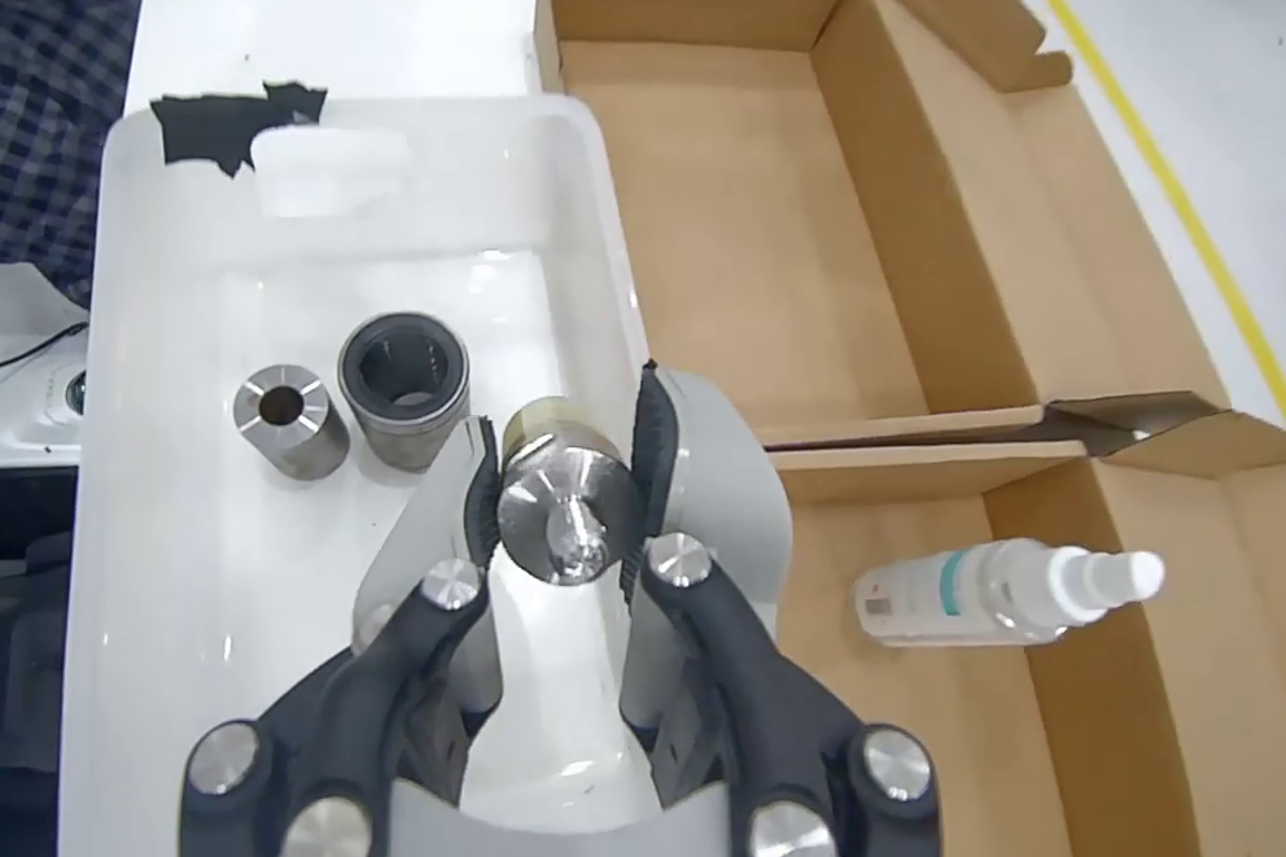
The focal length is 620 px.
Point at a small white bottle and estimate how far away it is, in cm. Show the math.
Position in the image: (1020, 590)
Edge pixels: (1007, 541), (1011, 644)
Size in the image = √((1011 - 1007)² + (644 - 541)²) = 103 px
Real size ≈ 3.9 cm
Distance from the camera = focal length × real size / size in the image = 620 × 3.9 / 103 = 23.5 cm
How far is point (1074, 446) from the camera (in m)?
0.285
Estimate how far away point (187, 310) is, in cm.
31.2
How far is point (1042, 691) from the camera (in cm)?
30.8
